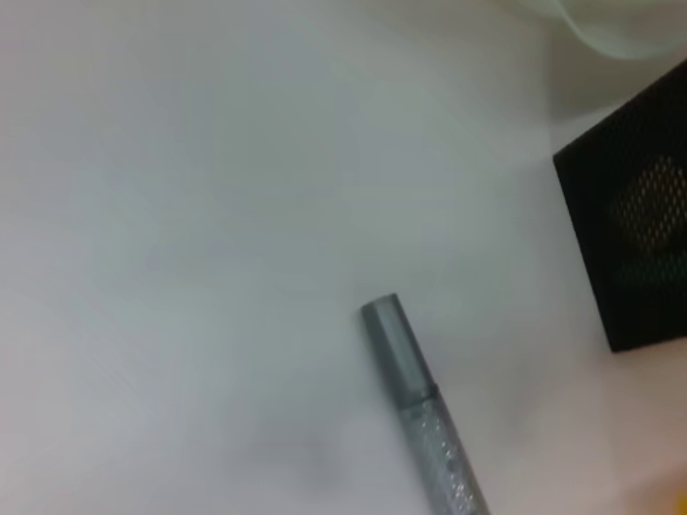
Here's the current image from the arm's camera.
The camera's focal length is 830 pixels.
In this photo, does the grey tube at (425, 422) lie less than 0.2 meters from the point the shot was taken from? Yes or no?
No

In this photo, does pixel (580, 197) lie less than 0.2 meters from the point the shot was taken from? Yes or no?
No

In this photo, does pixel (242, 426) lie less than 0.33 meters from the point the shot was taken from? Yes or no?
Yes

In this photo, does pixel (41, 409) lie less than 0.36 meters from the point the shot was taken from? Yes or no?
Yes

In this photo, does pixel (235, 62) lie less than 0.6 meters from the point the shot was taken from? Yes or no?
Yes

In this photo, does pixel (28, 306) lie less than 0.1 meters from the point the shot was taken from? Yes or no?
No

